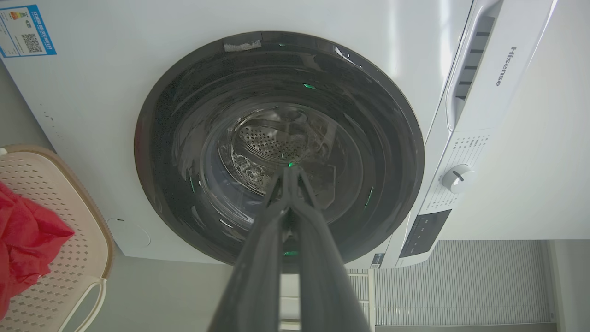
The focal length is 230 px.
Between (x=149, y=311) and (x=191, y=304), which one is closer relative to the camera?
(x=149, y=311)

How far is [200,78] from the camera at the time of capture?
0.315 metres

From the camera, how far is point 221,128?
0.400 meters

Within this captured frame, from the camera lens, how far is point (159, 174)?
0.407m

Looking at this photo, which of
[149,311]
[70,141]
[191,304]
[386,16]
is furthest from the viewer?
[191,304]

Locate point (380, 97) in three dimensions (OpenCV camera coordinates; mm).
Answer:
(123, -88, 320)

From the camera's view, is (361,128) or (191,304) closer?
(361,128)

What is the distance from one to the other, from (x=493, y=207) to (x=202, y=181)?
77.8cm

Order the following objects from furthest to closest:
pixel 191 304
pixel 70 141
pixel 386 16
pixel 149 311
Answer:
pixel 191 304
pixel 149 311
pixel 70 141
pixel 386 16

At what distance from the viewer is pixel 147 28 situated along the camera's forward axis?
314 mm

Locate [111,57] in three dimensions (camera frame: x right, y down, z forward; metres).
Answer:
(-0.284, -0.158, 0.339)

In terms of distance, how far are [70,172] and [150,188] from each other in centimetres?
12.1

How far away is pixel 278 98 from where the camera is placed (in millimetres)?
349

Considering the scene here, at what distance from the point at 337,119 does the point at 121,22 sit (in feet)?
1.138

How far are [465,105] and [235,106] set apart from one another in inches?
15.10

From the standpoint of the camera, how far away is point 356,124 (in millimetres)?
357

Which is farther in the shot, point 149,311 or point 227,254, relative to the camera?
point 149,311

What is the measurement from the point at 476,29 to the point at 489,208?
555 millimetres

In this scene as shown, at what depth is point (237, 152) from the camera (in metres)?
0.473

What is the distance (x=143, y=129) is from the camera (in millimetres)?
359

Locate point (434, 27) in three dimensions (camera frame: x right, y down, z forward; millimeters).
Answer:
(189, -177, 294)

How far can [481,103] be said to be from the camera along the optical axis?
1.221 feet

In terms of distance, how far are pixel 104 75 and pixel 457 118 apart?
1.966ft
